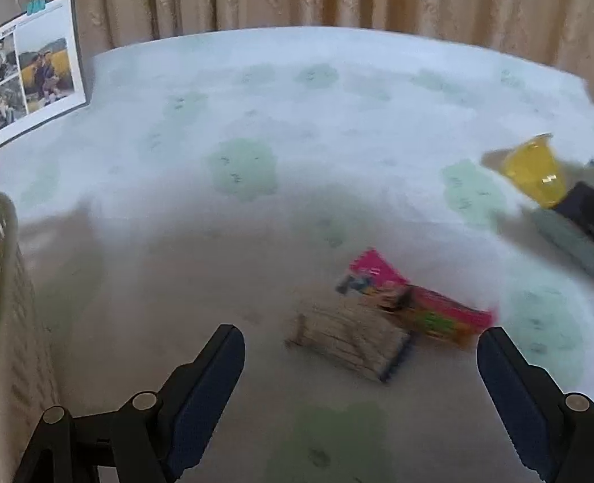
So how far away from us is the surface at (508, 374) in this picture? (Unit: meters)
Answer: 0.078m
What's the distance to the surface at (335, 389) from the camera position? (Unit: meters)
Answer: 0.129m
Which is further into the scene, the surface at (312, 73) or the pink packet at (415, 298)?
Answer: the surface at (312, 73)
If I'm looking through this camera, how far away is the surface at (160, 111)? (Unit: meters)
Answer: 0.299m
